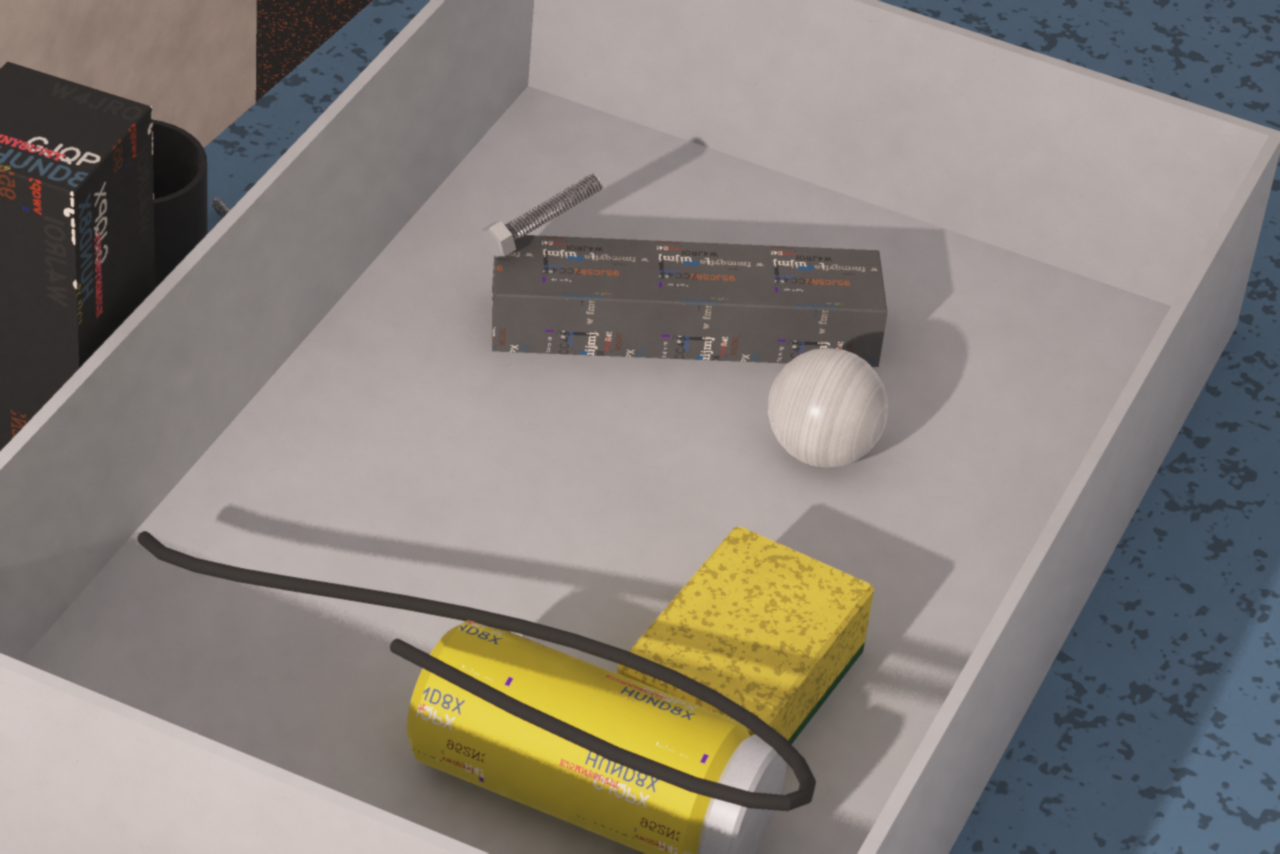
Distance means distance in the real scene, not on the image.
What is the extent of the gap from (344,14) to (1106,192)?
1.648m

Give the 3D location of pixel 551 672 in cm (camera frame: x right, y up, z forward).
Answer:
(-3.6, -10.1, 143.4)

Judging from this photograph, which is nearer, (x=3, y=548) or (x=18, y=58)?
(x=3, y=548)

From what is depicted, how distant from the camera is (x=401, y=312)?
170.0 centimetres

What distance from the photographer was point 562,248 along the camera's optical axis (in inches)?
66.54

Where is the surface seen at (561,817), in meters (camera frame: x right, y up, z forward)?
(-0.032, -0.161, 1.438)

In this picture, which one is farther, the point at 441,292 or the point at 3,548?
the point at 441,292

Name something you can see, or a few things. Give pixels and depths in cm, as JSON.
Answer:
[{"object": "jar", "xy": [580, 775], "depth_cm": 141.6}]

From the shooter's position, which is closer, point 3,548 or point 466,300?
point 3,548

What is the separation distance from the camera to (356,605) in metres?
1.545

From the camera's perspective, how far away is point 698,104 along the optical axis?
1.807 meters

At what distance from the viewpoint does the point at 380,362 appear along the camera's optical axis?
167.1 centimetres

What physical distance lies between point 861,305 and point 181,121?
0.870 metres

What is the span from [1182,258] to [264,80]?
1593 mm

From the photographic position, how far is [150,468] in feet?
5.123

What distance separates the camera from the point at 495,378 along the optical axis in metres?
1.669

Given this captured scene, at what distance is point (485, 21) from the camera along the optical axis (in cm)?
175.9

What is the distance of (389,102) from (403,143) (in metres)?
0.039
